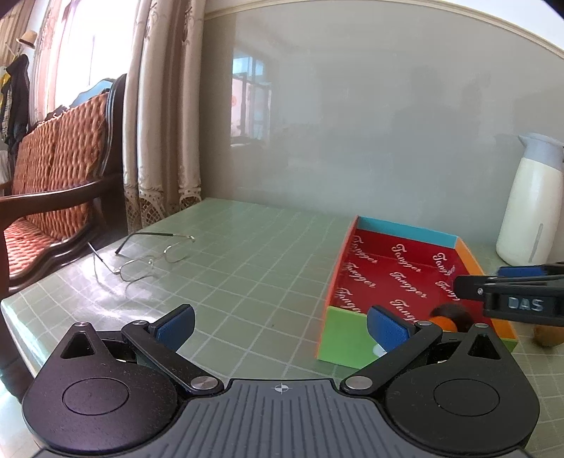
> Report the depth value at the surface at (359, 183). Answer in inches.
approximately 21.3in
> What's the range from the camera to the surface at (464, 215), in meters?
approximately 0.470m
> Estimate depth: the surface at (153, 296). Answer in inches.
approximately 10.3in
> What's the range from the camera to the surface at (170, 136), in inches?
approximately 23.1in
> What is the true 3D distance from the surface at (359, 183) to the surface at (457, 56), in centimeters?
approximately 38.2cm
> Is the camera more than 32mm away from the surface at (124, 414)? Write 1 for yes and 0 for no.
1
